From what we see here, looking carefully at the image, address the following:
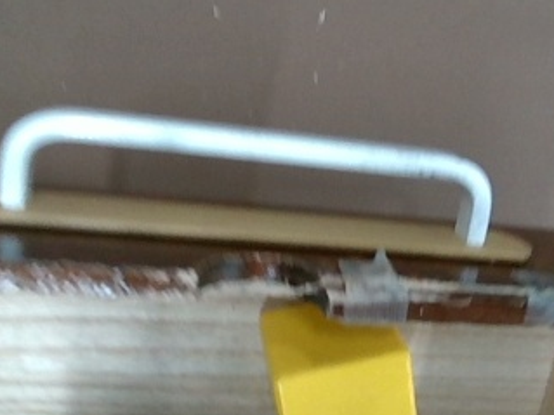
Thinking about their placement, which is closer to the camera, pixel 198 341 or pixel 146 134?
pixel 146 134

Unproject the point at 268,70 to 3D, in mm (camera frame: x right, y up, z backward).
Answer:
(-4, 73, -359)

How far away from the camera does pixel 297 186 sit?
38.5 centimetres

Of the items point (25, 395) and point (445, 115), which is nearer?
point (25, 395)

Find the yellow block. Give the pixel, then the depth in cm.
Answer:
(339,395), 22.4 cm

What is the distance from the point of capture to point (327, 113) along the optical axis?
0.372m

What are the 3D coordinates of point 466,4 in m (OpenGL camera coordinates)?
(0.104, 0.112, -0.359)

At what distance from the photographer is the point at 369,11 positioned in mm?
354

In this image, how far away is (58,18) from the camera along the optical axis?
1.108ft

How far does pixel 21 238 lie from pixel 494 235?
0.162m

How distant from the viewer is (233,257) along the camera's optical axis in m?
0.207

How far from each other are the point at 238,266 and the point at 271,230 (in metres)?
0.022

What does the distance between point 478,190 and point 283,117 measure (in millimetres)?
158

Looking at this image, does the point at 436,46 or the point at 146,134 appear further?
the point at 436,46

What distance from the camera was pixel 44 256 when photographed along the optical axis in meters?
0.188

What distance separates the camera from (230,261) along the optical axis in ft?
0.678

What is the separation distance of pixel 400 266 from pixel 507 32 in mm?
214

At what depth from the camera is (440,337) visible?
0.282 meters
